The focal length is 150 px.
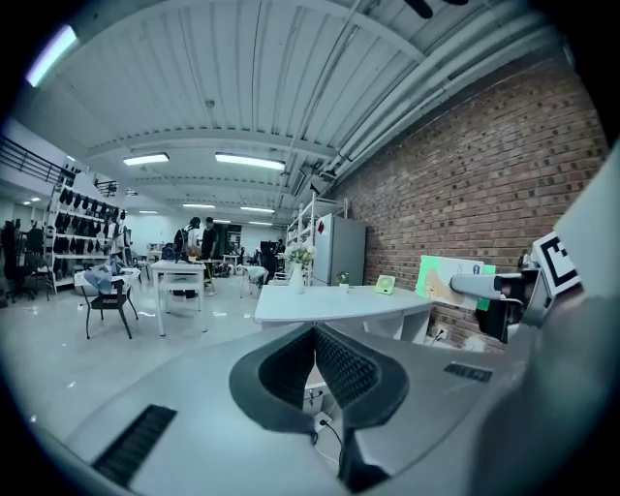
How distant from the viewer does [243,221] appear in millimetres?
4348

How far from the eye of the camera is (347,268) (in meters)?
1.79

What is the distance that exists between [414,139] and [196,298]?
4122 millimetres

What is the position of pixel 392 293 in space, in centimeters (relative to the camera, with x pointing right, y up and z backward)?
(64.9, -35.4, -105.5)

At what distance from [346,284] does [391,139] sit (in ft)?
5.99

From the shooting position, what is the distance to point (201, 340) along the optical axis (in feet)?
3.94

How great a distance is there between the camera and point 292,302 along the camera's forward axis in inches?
30.02

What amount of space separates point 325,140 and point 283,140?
69.1 centimetres

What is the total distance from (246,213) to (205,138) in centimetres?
282.3

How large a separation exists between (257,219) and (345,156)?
3350 mm

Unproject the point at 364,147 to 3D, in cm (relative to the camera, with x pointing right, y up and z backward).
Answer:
(69.8, 133.1, -163.5)

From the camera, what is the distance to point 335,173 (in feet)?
8.05

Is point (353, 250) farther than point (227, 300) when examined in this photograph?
No

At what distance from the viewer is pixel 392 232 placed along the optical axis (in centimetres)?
150.6

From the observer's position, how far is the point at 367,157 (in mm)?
1904

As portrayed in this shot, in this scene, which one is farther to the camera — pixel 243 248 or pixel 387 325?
pixel 243 248

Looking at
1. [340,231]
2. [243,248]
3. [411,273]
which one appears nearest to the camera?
[411,273]

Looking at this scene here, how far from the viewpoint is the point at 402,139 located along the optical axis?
50.49 inches

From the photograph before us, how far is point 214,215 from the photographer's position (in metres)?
4.14

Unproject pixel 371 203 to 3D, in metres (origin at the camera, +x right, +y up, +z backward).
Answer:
(0.817, 0.614, -1.865)

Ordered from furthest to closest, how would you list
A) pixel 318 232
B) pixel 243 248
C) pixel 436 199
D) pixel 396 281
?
pixel 243 248
pixel 318 232
pixel 396 281
pixel 436 199

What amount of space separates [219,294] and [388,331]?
129.56 inches
